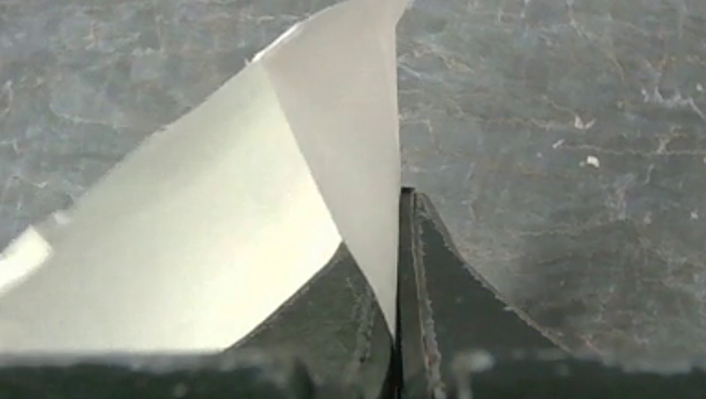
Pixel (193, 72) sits 58.8 cm from the camera.
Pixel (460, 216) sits 48.8 cm from the camera.
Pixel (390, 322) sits 8.9 cm from the camera.
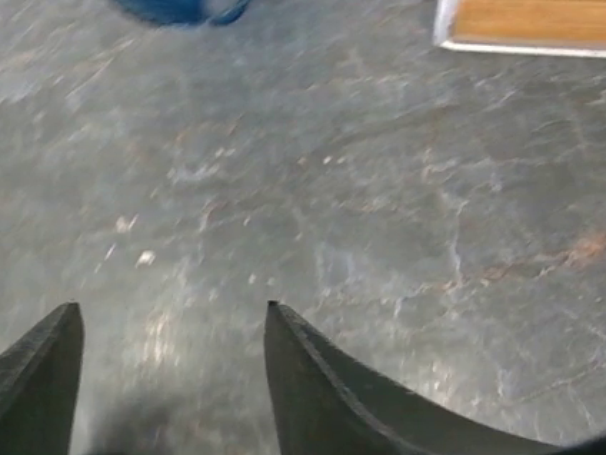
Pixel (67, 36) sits 37.0 cm from the camera.
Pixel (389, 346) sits 34.1 cm from the camera.
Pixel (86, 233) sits 36.0 cm from the camera.
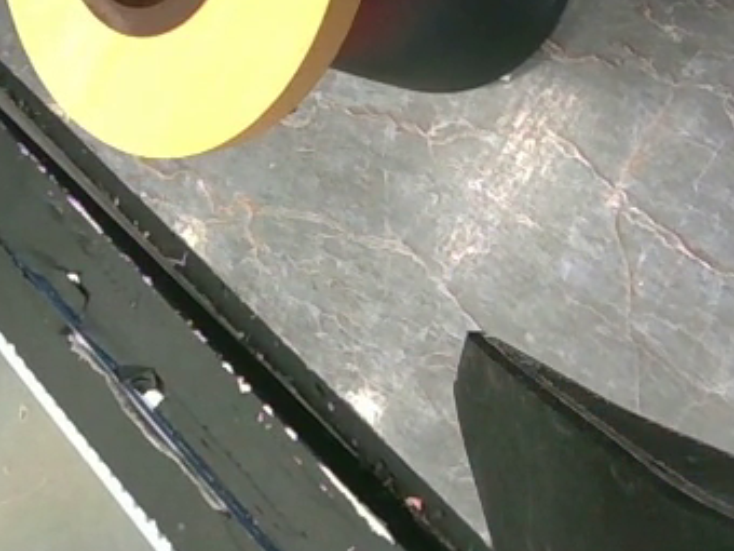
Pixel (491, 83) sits 33.1 cm from the camera.
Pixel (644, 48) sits 30.0 cm from the camera.
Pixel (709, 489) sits 9.2 cm from the camera.
